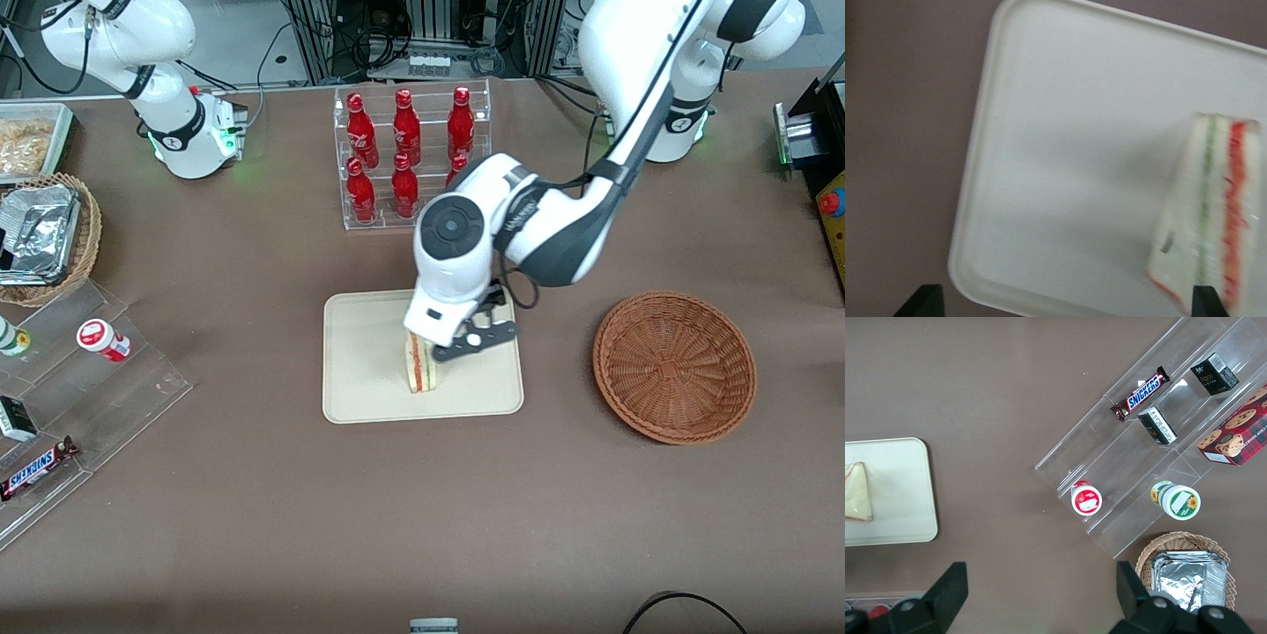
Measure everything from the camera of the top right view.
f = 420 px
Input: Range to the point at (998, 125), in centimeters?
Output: 34.5 centimeters or so.
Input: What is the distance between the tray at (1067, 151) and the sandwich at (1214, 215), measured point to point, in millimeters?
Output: approx 125 millimeters
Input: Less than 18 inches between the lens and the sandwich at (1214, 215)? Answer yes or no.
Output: Yes
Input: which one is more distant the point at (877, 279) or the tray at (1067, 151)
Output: The point at (877, 279) is farther.
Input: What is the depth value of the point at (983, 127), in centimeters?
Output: 34.8 centimeters or so.
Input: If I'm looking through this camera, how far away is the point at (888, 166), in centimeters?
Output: Looks like 37.6 centimeters.
